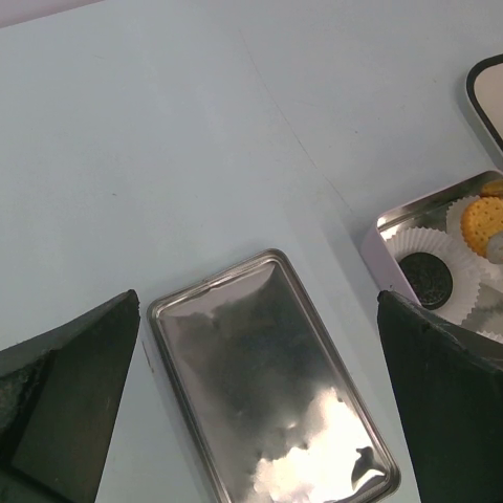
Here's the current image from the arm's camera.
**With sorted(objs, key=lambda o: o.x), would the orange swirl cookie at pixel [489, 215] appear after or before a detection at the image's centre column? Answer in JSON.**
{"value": "after"}

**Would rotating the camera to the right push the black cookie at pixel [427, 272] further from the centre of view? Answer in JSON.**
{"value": "no"}

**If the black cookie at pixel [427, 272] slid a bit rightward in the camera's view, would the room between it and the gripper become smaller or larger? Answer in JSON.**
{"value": "larger"}

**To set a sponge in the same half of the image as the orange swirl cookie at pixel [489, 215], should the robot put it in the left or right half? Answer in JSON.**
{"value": "right"}

